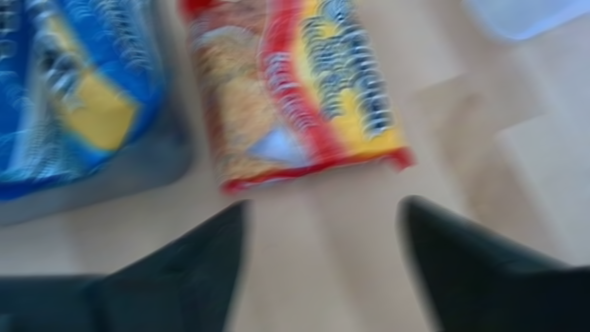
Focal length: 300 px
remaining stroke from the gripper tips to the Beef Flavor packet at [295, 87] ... 9 centimeters.
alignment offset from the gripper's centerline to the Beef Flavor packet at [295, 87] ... 1 centimeter to the left, then 4 centimeters up.
